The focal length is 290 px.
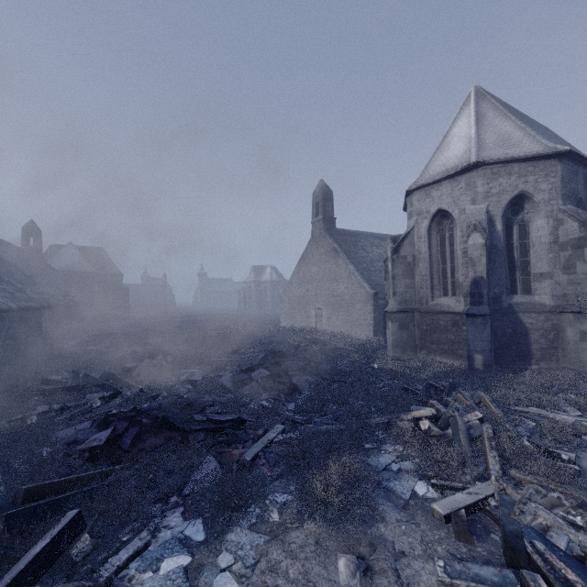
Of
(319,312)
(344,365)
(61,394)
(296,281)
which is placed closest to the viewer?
(61,394)

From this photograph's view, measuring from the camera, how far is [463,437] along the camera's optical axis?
518 centimetres

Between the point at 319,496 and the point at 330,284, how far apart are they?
19.9 meters

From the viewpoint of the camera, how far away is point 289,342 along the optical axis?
17.3 meters

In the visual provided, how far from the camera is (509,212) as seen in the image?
10750mm

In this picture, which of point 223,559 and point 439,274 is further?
point 439,274

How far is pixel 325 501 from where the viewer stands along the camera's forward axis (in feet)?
12.3

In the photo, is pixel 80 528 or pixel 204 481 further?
pixel 204 481

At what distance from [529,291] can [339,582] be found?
1146 centimetres

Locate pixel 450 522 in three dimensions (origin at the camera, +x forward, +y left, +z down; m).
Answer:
(3.78, -2.03, 2.95)

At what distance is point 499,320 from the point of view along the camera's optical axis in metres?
10.3

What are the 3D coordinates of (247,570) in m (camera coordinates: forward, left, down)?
(3.16, 0.50, 2.97)

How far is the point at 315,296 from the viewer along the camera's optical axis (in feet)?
84.4

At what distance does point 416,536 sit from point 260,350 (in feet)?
41.3

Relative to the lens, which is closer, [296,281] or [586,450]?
[586,450]

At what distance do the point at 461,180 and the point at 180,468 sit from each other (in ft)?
41.0

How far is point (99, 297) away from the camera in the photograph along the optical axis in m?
43.5

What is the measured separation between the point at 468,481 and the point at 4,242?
125 feet

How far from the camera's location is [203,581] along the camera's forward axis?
3.07 m

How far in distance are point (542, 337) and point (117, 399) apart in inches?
533

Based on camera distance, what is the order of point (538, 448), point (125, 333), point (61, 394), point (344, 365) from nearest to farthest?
point (538, 448)
point (61, 394)
point (344, 365)
point (125, 333)

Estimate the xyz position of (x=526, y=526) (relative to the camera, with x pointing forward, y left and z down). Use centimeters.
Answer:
(351, -279, 278)

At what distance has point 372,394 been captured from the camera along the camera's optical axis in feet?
25.3
